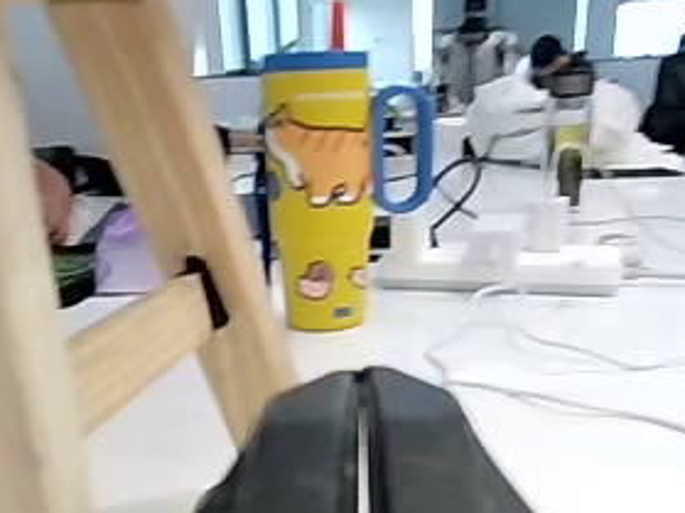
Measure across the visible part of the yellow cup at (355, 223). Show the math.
Real size ≈ 19.8 cm
Opposite edges: (343, 52), (362, 319)
Size in pixels = √((362 − 343)² + (319 − 52)²) = 268 px
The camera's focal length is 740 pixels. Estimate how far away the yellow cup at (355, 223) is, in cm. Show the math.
Distance from the camera = focal length × real size / size in pixels = 740 × 19.8 / 268 = 54.7 cm
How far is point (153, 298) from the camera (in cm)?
23.9
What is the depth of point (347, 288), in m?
0.580
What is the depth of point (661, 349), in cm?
52.2
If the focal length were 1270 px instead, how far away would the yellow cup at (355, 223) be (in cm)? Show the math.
Distance from the camera = focal length × real size / size in pixels = 1270 × 19.8 / 268 = 93.8 cm
